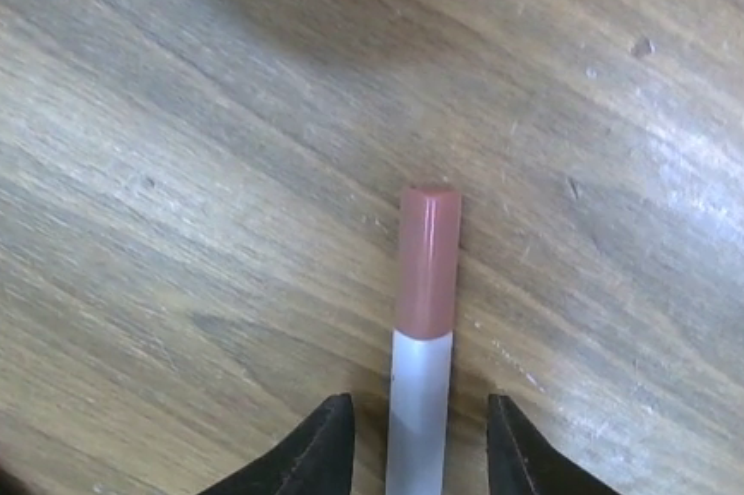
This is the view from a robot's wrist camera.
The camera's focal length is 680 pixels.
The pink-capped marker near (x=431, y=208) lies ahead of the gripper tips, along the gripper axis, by 0.023 m.
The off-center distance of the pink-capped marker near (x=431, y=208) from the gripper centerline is 0.003 m to the right.
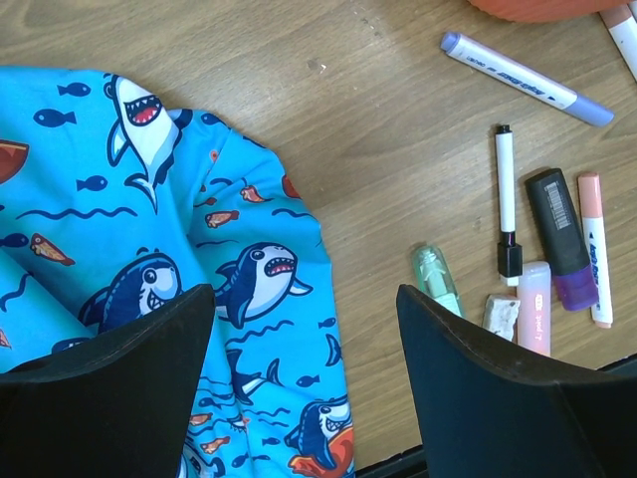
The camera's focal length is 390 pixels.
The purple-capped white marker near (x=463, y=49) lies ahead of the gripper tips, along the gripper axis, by 0.154 m.
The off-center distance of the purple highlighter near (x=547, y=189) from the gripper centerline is 0.158 m to the right.
